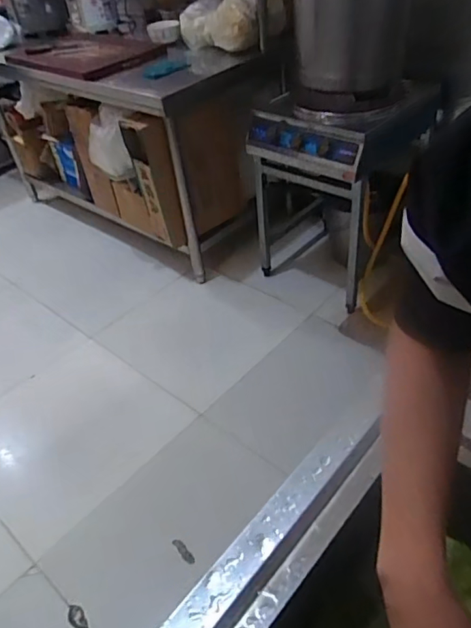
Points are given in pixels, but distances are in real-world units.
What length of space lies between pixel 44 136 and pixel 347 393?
1809 millimetres

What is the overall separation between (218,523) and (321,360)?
0.61m

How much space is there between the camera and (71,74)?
173.8 centimetres

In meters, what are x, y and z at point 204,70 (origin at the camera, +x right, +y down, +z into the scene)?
(-0.108, -0.852, 1.753)

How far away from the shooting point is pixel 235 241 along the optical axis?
2.02 m

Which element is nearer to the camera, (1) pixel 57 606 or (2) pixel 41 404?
(1) pixel 57 606

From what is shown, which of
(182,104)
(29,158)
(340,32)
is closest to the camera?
(340,32)

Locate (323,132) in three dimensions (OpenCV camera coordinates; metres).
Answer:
(0.266, -0.544, 1.506)

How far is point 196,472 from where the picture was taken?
1.38 meters

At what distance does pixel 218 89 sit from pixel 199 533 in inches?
54.44

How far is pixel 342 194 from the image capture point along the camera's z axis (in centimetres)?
155.9

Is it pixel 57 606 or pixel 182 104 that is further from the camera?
pixel 182 104

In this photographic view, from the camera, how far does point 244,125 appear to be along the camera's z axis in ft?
6.11

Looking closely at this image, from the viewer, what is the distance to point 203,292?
6.617ft

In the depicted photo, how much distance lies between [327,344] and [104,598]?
983 mm

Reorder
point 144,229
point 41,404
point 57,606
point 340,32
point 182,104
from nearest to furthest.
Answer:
point 57,606 → point 340,32 → point 182,104 → point 41,404 → point 144,229

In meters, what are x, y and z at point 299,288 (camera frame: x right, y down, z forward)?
(0.260, -0.101, 2.025)

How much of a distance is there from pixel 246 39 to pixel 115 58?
46.3 cm

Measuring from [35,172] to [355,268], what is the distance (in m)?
1.62

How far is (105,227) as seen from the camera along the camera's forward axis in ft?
7.47

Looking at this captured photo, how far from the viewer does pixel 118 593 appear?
1185 mm

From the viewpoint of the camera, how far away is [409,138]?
1632 mm

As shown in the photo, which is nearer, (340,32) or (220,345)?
(340,32)
